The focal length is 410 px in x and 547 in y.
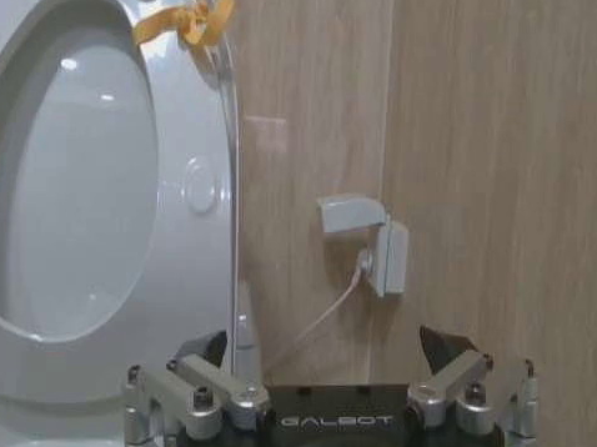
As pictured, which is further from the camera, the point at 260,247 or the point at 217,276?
the point at 260,247

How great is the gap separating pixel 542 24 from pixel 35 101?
0.59m

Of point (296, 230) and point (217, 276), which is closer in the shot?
point (217, 276)

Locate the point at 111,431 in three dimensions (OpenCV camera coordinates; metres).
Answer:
(-0.191, 0.159, 0.418)

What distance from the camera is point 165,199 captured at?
430 millimetres

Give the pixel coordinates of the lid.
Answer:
(199, 181)

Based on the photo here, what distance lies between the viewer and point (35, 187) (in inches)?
18.64

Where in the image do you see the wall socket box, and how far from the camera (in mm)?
[372,240], 748 mm

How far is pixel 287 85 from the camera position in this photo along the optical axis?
77.7cm

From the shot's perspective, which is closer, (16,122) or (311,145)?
(16,122)

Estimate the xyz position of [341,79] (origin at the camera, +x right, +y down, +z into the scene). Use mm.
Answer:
(84, -212, 787)

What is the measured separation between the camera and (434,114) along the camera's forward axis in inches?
27.22

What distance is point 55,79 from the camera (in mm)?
489

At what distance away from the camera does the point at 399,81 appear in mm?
790

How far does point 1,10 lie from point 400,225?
1.995ft

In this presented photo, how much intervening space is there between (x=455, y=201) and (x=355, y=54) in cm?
31.5

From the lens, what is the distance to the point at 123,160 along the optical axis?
0.49 meters

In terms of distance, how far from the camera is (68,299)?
0.47m

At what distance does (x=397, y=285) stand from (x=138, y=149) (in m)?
0.46
